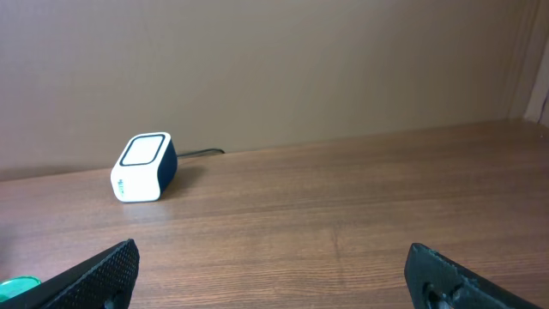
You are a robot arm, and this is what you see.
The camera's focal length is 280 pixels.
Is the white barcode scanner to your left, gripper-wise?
Yep

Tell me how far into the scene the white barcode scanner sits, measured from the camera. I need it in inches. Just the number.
19

